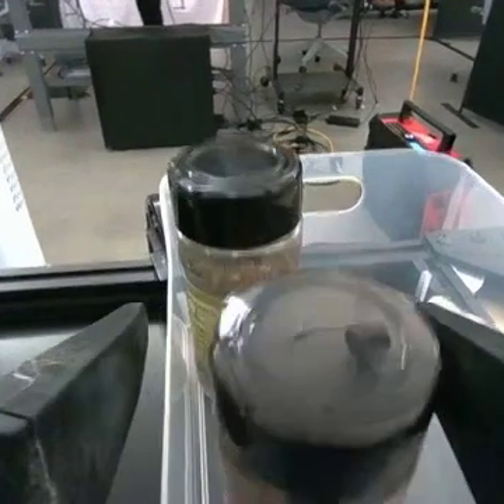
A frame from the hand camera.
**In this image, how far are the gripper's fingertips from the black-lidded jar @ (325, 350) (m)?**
Roughly 0.025 m.

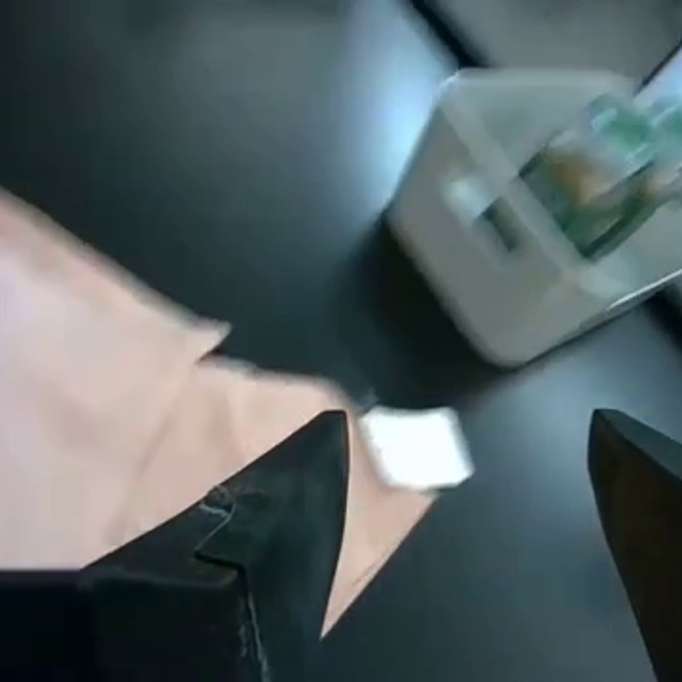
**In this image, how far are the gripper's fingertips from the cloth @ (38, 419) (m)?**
Roughly 0.154 m.

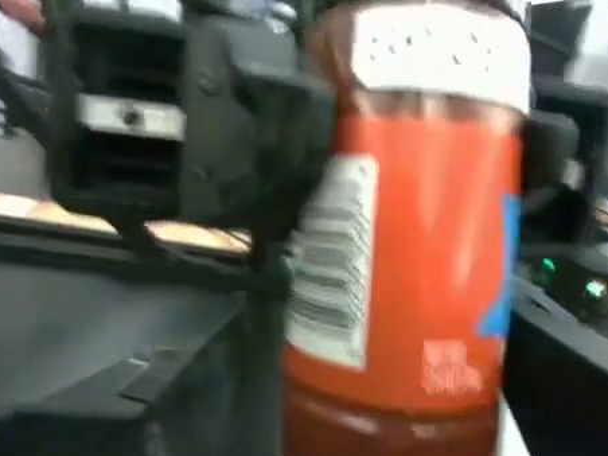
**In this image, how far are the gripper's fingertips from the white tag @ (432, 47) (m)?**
Roughly 0.062 m.

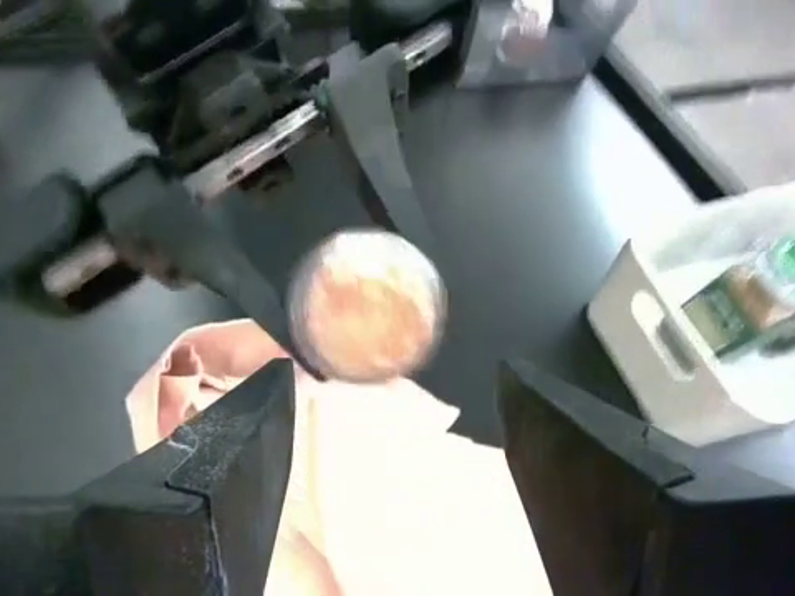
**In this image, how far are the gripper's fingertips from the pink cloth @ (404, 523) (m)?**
Roughly 0.220 m.

